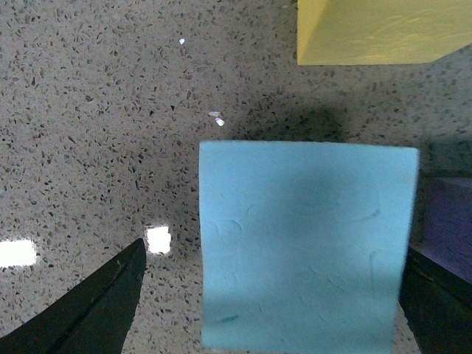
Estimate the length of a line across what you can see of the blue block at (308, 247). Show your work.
True span ≈ 5.2 cm
Endpoints: (201, 246), (407, 249)
Apparent span = √((407 − 201)² + (249 − 246)²) = 206 px
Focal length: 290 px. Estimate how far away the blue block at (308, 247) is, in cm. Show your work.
Depth = focal length × true span / apparent span = 290 × 5.2 / 206 = 7.3 cm
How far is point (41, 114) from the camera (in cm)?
13.4
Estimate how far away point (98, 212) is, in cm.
13.7
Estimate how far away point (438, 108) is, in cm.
12.0
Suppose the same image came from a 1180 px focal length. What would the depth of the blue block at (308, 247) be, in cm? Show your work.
Depth = focal length × true span / apparent span = 1180 × 5.2 / 206 = 29.8 cm
